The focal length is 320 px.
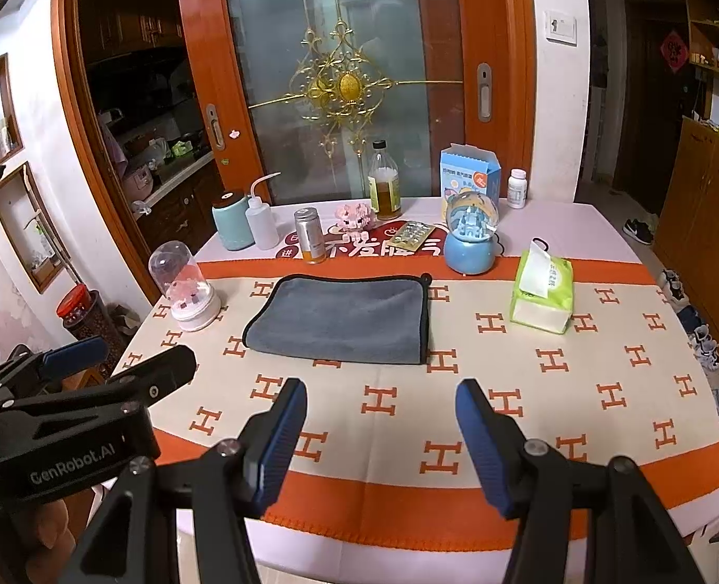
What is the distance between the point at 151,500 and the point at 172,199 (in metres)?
1.86

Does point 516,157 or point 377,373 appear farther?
point 516,157

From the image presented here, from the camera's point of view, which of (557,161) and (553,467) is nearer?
(553,467)

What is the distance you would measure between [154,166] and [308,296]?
1528 millimetres

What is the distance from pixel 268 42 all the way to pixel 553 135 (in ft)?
2.70

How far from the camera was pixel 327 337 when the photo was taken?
50.0 centimetres

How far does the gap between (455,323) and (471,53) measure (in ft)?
2.20

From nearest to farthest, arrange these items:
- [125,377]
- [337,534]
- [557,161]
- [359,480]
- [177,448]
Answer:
[125,377] < [337,534] < [359,480] < [177,448] < [557,161]

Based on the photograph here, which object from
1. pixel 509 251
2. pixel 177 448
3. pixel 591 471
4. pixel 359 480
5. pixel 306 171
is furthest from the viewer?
pixel 306 171

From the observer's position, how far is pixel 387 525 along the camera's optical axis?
289 millimetres

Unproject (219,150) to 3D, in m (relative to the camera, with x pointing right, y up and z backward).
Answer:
(-0.465, 0.463, -0.905)

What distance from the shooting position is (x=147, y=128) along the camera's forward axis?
1.69 meters

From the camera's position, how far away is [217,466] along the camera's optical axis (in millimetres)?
73

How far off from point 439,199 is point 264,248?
488mm

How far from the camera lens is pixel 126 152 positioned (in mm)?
1259

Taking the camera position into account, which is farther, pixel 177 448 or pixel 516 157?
pixel 516 157

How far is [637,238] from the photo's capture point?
1.70 m

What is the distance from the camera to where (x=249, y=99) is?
2.555ft

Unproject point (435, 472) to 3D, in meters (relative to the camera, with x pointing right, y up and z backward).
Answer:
(0.088, -0.215, -0.329)

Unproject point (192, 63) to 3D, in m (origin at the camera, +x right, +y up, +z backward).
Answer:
(-0.522, 0.694, -0.689)

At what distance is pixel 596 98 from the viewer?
2.06 metres

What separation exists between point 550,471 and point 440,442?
0.33m

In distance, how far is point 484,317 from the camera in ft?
1.65
